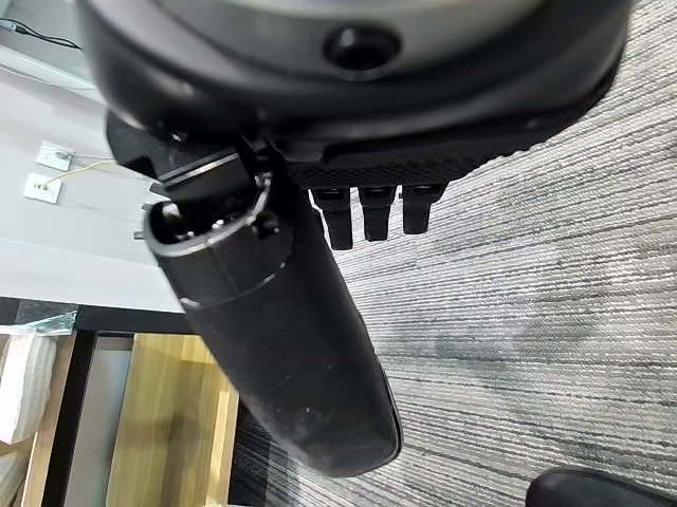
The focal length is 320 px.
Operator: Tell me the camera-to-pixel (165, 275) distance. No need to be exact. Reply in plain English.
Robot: The estimated depth of pixel (165, 275) from the camera is 62 mm.
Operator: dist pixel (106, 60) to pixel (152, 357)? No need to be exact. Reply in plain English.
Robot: The Euclidean distance from pixel (106, 60) to pixel (152, 357) measures 659 mm.
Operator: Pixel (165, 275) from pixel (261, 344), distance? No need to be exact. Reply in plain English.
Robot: Pixel (165, 275) and pixel (261, 344) are 24 mm apart.
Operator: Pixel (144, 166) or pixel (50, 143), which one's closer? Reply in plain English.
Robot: Of the two, pixel (50, 143) and pixel (144, 166), the one nearest the camera is pixel (144, 166).
